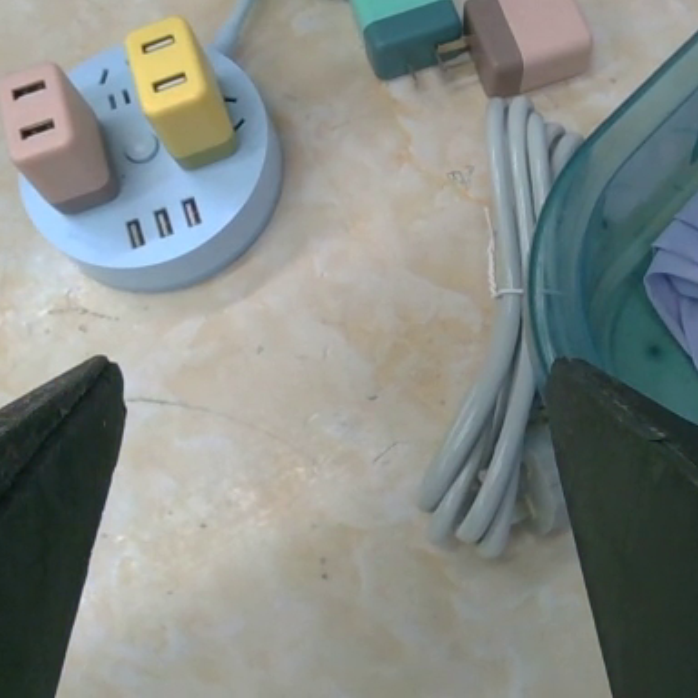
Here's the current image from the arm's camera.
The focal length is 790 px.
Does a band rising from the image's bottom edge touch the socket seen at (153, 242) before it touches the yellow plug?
yes
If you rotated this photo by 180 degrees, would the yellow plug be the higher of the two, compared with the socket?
no
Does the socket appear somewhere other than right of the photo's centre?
yes
